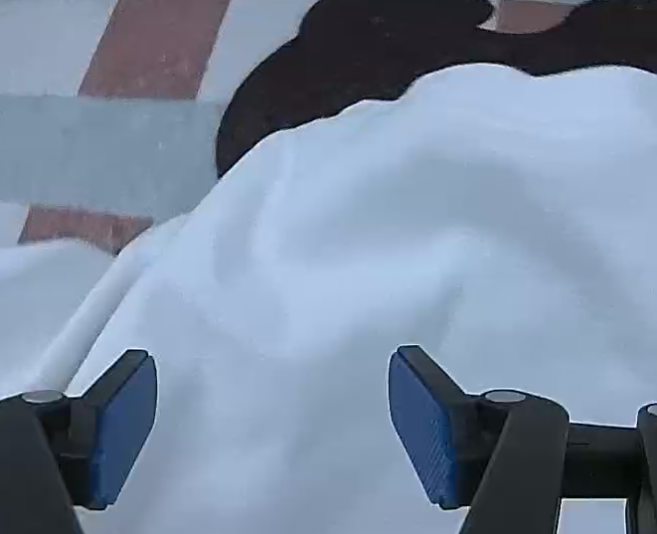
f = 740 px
camera-to-spot at pixel [613, 7] minus camera-to-spot at pixel [422, 182]?
[A] 0.199m [B] 0.062m [C] 0.111m
C
What distance separates the spot at pixel [643, 23] from the camera?
[A] 0.171m [B] 0.309m
B
Which lies at the greater depth: the spot at pixel [73, 115] or the spot at pixel [464, 365]?
[A] the spot at pixel [73, 115] [B] the spot at pixel [464, 365]
A
Could you work out the distance between the spot at pixel [296, 71] and the spot at pixel [464, 365]?
[A] 0.186m [B] 0.363m
A
Looking at this photo, is the spot at pixel [296, 71] or the spot at pixel [487, 129] farther from where the picture was taken?
[A] the spot at pixel [296, 71] [B] the spot at pixel [487, 129]
A
